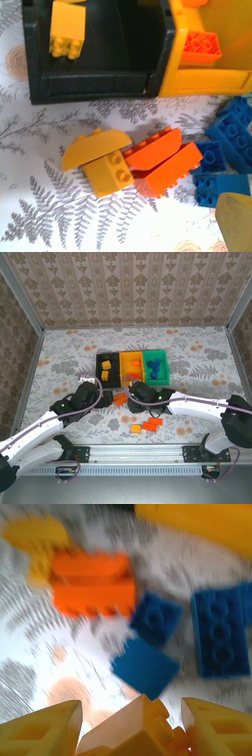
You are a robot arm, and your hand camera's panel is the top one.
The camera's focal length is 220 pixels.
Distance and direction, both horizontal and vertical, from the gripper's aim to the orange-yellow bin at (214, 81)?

To point right at the orange-yellow bin at (214, 81), I need to shift 0.11 m right and 0.01 m up.

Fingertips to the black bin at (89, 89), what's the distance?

Measured at the fingertips, my distance to the black bin at (89, 89) is 0.12 m.

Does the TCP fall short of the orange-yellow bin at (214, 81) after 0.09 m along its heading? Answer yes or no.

Yes.

